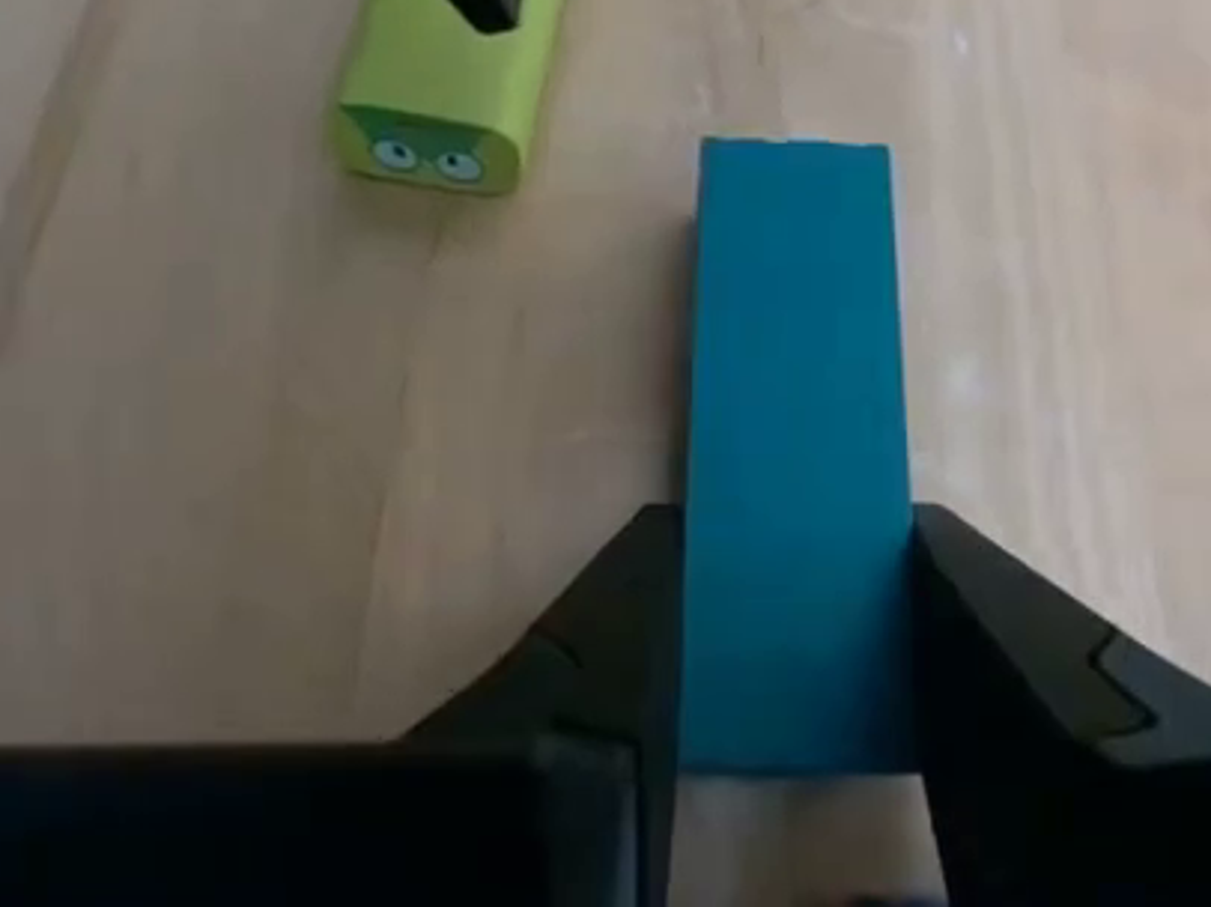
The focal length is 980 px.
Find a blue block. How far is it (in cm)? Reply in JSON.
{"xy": [794, 699], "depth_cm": 8.3}
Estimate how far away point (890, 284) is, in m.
0.096
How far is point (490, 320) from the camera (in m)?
0.103
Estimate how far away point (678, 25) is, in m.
0.121
